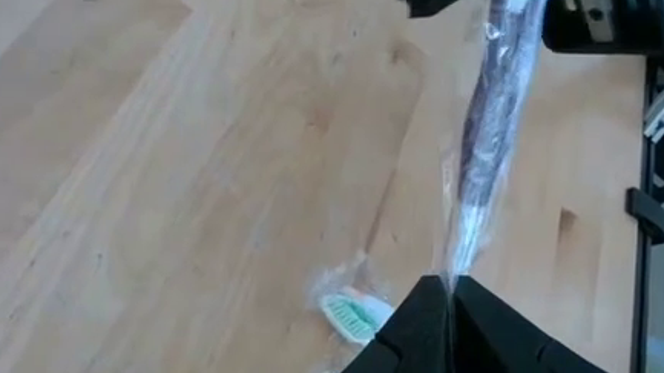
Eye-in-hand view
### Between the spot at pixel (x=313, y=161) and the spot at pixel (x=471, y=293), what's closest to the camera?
spot at pixel (x=471, y=293)

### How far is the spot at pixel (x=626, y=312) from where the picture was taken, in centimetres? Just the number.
35.3

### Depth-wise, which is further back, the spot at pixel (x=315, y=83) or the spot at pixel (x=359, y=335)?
spot at pixel (x=315, y=83)

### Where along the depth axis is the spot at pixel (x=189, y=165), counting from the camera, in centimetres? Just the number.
25.1

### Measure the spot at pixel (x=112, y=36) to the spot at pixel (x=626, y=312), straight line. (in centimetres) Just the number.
38.5

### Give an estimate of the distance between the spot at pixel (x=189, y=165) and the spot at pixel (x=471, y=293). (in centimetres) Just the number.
18.8

